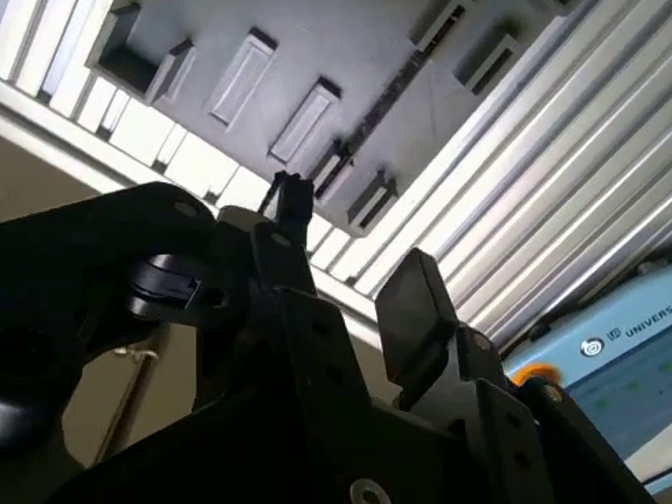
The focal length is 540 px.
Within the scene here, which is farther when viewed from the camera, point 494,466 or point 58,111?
point 58,111

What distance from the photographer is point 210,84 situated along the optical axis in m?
0.323

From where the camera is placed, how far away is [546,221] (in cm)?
38.2

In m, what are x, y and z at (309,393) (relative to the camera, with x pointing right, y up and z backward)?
(-0.004, -0.019, -0.074)

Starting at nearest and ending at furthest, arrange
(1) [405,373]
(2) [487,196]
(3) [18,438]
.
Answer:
(3) [18,438] < (1) [405,373] < (2) [487,196]

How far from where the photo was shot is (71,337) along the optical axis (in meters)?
0.069

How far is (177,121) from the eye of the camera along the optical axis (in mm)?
336

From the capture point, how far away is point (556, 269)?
0.403 metres

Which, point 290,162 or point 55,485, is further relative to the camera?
point 290,162

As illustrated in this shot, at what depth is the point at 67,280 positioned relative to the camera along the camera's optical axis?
7.7cm

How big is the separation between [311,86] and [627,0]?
0.188 metres

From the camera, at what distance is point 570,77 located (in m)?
0.334

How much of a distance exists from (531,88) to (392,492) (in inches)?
12.68

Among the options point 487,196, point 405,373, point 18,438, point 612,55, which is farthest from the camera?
point 487,196

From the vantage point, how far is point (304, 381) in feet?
0.248

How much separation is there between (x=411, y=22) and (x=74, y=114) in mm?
215

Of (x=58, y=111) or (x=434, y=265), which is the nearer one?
(x=434, y=265)

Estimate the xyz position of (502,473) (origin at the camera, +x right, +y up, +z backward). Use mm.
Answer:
(24, -32, -77)

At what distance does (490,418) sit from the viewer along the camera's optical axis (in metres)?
0.089

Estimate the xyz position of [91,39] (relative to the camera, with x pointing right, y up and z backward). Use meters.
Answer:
(-0.145, 0.126, -0.319)

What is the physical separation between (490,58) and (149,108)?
206mm

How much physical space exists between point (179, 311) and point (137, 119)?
27.8 cm

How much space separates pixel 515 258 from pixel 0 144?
36.1 cm
